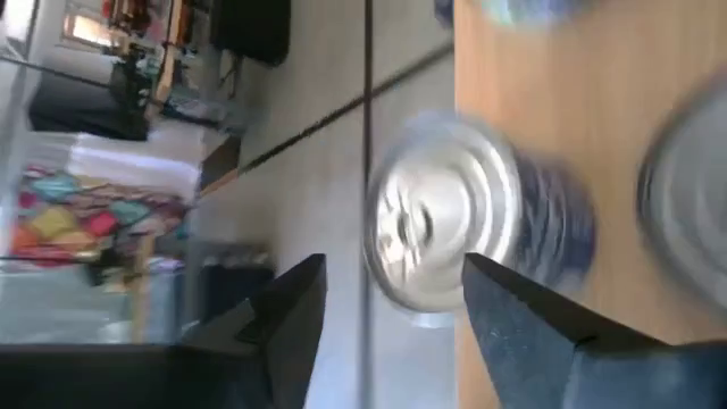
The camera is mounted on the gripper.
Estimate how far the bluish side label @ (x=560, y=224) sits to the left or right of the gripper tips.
6.8 cm to the right

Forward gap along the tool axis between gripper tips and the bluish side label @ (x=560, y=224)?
4.0 cm

